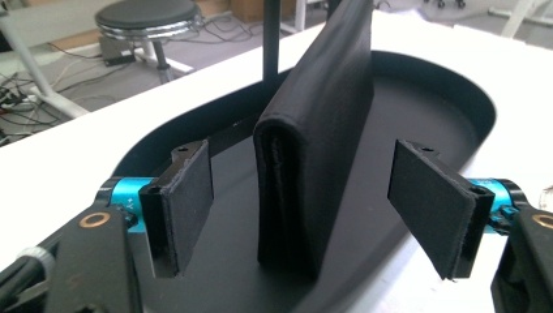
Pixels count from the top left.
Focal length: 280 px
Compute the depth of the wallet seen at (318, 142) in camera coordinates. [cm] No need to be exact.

11cm, roughly.

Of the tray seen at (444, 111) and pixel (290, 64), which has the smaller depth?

The tray seen at (444, 111) is closer to the camera.

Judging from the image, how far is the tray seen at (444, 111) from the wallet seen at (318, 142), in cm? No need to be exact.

It's about 20cm.

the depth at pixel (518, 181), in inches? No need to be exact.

Somewhere near 8in.

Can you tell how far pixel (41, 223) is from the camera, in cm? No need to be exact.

Maybe 17cm.

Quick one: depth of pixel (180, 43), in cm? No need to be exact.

Approximately 208cm.

